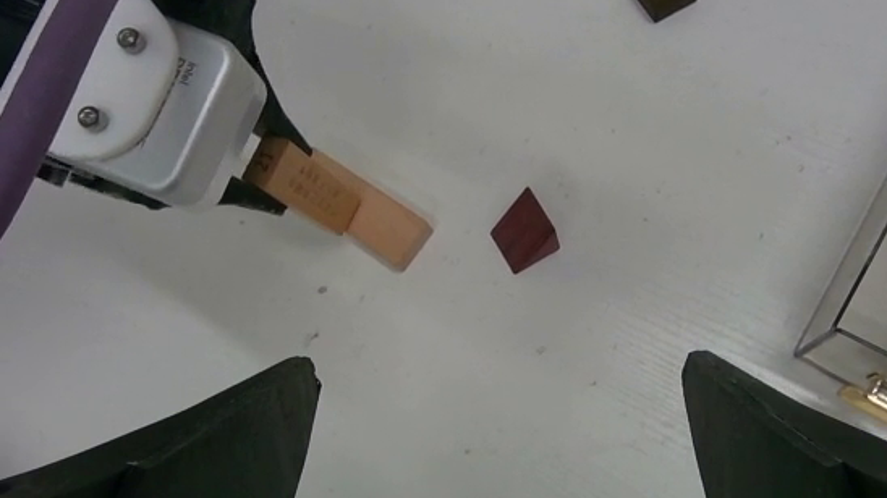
### fingertips—the reddish-brown cube at (523, 233) distance? Tell me briefly.
Right now, the reddish-brown cube at (523, 233) is 194 millimeters from the gripper tips.

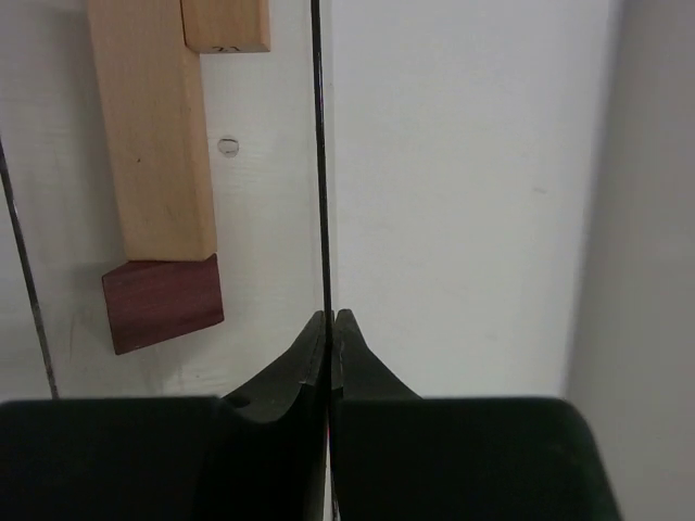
### fingertips—the dark reddish-brown cube distance? Tell me briefly.
Right now, the dark reddish-brown cube is 69 millimeters from the gripper tips.

